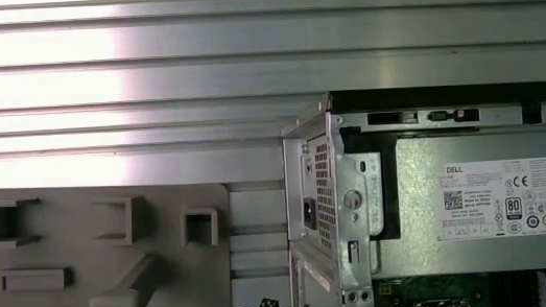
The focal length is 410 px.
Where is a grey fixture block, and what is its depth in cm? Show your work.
Position in the image: (22, 280)
Edges: (3, 279), (70, 279)
Size in the image = 70 - 3 = 67 px
True size ≈ 5.7 cm
Distance = focal length * true size / size in the image = 410 * 5.7 / 67 = 34.9 cm
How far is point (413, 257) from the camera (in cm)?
22.4
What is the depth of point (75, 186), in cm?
37.7
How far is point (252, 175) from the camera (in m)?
0.382
